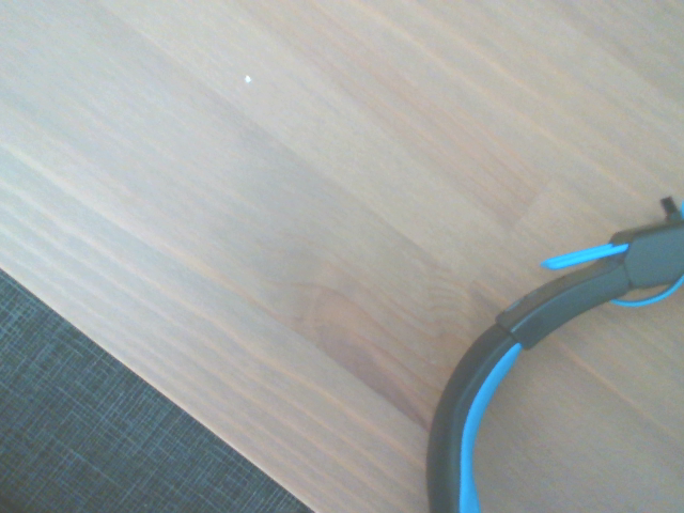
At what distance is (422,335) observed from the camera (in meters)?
0.22

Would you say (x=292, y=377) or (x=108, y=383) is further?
(x=108, y=383)

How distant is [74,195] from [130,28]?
6.5 centimetres

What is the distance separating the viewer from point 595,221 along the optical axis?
0.718ft

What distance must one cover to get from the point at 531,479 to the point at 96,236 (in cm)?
17.1

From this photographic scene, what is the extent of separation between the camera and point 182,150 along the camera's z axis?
0.745 ft

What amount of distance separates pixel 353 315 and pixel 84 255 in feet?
0.31

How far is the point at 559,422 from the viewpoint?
22.4 centimetres

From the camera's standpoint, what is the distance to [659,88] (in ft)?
0.74

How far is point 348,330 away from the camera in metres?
0.22

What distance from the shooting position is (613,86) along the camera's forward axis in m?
0.23

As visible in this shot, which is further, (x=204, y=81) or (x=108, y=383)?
(x=108, y=383)

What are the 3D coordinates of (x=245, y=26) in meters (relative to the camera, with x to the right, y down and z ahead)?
(-0.035, -0.080, 0.231)

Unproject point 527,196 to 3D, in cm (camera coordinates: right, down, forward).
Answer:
(6.2, -1.8, 21.9)

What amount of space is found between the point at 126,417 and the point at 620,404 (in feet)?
3.18

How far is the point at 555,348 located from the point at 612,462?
43 millimetres

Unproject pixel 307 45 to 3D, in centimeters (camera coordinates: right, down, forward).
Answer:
(-1.3, -7.2, 22.9)

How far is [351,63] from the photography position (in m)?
0.23

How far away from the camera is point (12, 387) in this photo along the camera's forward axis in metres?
1.05

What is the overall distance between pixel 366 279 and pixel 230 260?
0.152 feet
